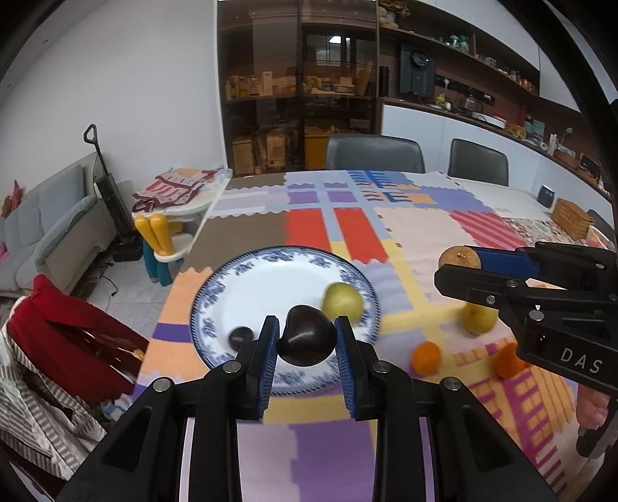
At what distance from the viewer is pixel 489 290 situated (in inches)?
3.68

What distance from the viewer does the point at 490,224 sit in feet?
1.480

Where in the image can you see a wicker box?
(572, 218)

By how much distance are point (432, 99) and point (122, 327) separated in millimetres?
1978

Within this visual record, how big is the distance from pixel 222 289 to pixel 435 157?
4.515 feet

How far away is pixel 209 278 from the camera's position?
29.6 cm

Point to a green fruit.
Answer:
(342,301)

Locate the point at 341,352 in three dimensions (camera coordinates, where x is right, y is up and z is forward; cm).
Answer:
(1.5, -3.8, 9.6)

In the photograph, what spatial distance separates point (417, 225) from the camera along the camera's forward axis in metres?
0.431

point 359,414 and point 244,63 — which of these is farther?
point 244,63

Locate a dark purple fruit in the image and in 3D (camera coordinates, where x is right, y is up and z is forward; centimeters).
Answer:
(307, 340), at (0.1, -3.5, 10.3)

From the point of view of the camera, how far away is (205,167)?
1.473 meters

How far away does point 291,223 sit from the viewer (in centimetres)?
43.2

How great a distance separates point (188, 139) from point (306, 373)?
167.0 cm

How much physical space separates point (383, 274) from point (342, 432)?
219mm

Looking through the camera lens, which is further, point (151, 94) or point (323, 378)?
point (151, 94)

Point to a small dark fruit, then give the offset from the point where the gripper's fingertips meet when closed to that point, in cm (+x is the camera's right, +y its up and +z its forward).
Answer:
[240,336], offset (-6.4, -3.8, 8.9)

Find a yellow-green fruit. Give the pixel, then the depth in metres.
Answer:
(479, 319), 0.212 metres

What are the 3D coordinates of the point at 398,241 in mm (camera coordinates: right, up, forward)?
(158, 37, 387)

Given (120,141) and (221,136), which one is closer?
(221,136)

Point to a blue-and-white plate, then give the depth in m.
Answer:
(240,286), 0.301 m

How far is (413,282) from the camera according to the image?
0.310m

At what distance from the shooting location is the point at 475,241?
0.393 m
